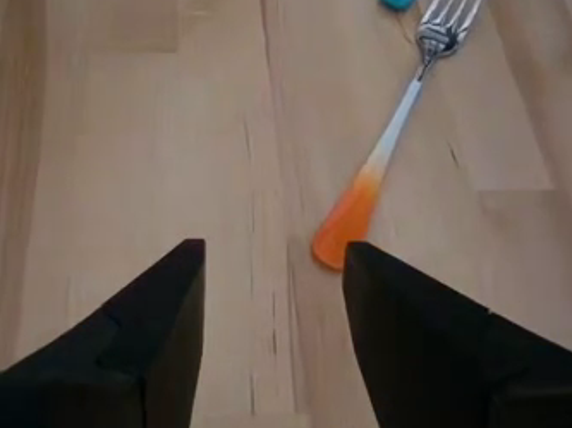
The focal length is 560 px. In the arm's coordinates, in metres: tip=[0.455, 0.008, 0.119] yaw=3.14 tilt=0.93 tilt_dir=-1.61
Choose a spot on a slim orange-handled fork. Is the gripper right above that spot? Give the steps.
Slim orange-handled fork: pixel (457, 0)
Where the gripper would land: (247, 401)
Error right in the image ≈ 0.125 m
Error up in the image ≈ 0.217 m
Image right, in the arm's axes = (cos(yaw), sin(yaw)) = (cos(3.14), sin(3.14)) = (-1.000, 0.002)
Image up, in the arm's axes = (-sin(yaw), cos(yaw)) = (-0.002, -1.000)
Move = error right × image right + error up × image up = 0.125 × (-1.000, 0.002) + 0.217 × (-0.002, -1.000) = (-0.125, -0.217) m
New position = tip + move = (0.455, 0.008) + (-0.125, -0.217) = (0.330, -0.209) m
Length of the move = √((-0.125)² + (-0.217)²) = 0.250 m
Lined up (within 0.02 m)? 0.250 ≥ 0.02, so no
